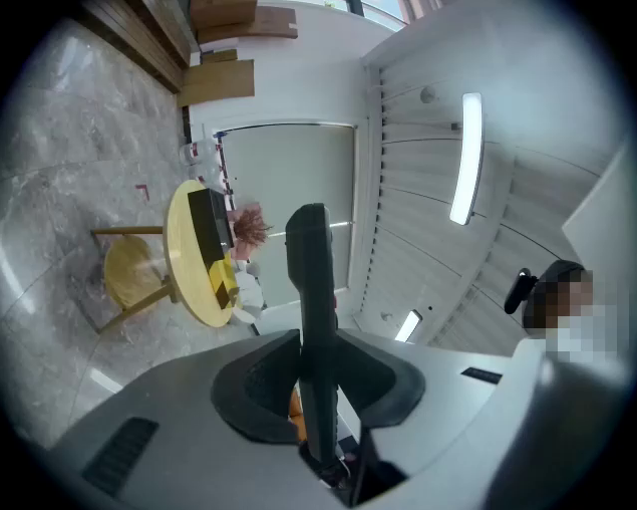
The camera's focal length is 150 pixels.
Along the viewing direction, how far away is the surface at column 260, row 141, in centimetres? roughly 178.2 cm
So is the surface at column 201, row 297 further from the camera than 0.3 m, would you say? yes
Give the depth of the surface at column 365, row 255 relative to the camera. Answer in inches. roughly 120.6 in
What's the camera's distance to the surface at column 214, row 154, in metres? roughly 1.418 m
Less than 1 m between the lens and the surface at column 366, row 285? no
